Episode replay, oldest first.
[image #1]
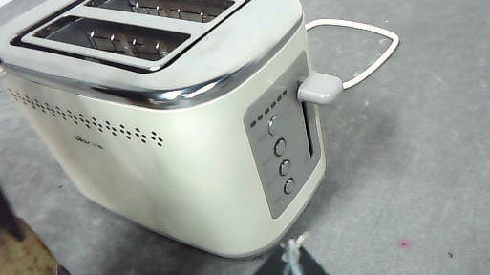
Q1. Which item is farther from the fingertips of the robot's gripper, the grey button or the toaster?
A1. the grey button

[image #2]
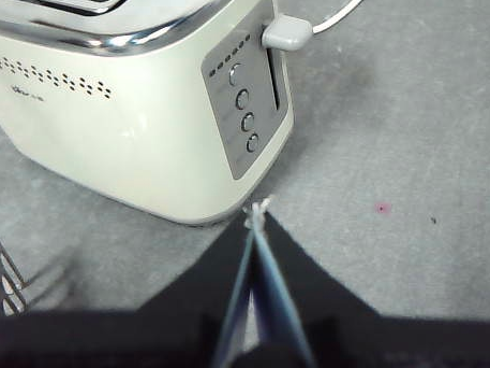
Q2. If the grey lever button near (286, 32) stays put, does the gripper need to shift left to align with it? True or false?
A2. false

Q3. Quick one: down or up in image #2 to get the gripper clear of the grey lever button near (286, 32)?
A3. down

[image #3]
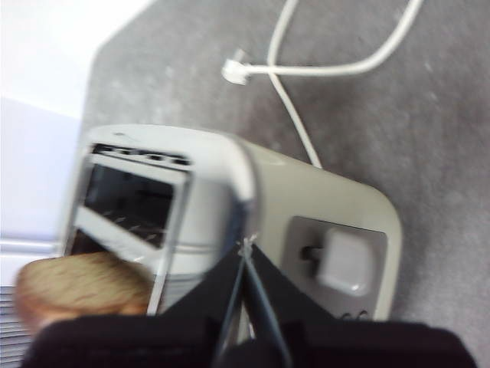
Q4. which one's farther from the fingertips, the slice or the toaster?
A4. the slice

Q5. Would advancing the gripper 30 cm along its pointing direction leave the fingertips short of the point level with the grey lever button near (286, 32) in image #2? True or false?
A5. false

